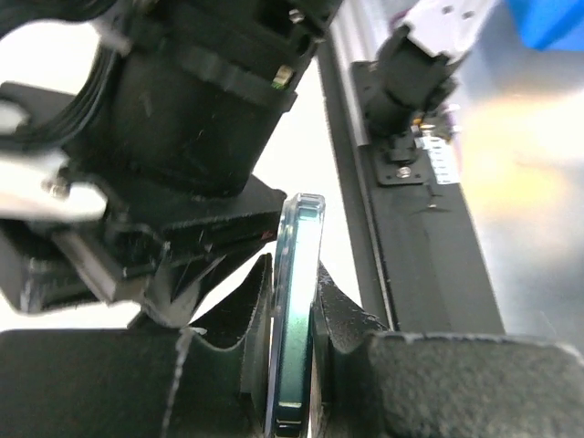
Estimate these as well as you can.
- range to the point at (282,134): 0.436 meters.
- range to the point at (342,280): 0.393 meters.
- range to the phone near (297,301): 0.096 meters.
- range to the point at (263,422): 0.087 meters.
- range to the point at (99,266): 0.104 meters.
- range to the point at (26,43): 0.422 meters.
